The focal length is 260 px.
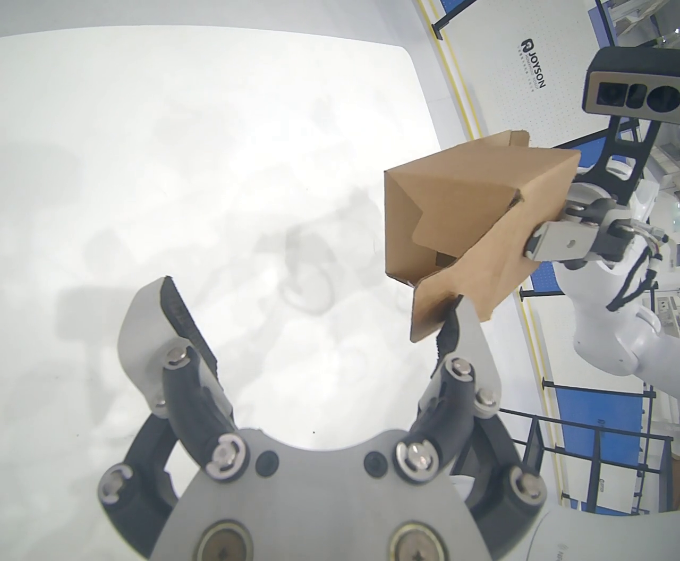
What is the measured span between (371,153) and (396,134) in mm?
96

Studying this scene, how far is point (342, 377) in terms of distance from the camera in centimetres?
32.0

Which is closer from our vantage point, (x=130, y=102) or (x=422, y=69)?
(x=130, y=102)

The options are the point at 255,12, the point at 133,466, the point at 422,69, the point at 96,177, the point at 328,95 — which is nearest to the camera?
the point at 133,466

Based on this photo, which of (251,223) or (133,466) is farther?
(251,223)

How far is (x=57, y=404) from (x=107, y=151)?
0.176m

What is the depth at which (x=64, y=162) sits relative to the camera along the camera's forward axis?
15.9cm

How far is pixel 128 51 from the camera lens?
18.7 cm

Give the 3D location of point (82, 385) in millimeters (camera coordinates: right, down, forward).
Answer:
(-158, 66, 155)

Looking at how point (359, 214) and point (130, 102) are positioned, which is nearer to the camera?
point (130, 102)

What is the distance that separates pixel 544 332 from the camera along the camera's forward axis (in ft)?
9.969

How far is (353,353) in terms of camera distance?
0.335 m

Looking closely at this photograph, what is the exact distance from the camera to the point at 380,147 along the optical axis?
0.407 m

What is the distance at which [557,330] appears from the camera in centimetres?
293.4

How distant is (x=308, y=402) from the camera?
282 mm

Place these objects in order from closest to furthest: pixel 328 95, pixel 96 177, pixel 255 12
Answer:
pixel 96 177 → pixel 328 95 → pixel 255 12

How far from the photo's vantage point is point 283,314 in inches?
10.50

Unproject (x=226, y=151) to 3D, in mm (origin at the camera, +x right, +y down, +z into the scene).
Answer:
(-94, -128, 239)

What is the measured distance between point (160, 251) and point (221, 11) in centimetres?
126.5

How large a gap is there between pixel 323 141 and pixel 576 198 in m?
0.270

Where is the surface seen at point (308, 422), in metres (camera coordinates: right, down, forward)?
(-0.018, 0.153, 0.280)

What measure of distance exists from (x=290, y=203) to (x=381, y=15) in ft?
7.461

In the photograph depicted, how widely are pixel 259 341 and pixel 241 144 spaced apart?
0.644 feet
